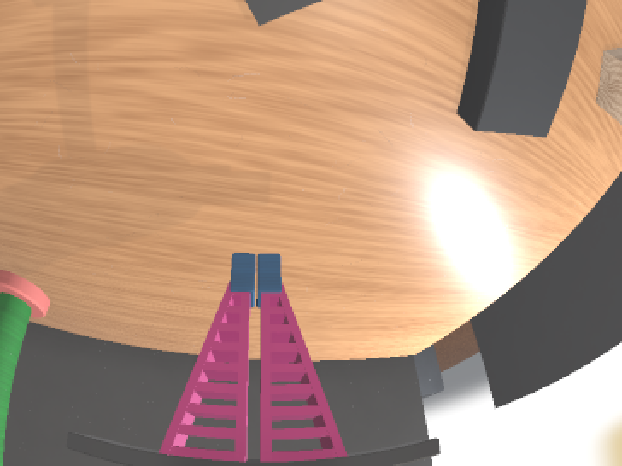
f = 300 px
How much distance lies between the box seen at column 518, row 46 and point column 535, row 120, point to point in centimetres? -> about 5.2 cm
Point column 185, row 296 and the box seen at column 518, row 46: which is further from the camera? -> point column 185, row 296
Point column 72, row 26 is how far from the camera in centimetres? -> about 8.2 cm
Report the depth value at point column 422, row 5. Use centimetres. -> about 10.7 cm
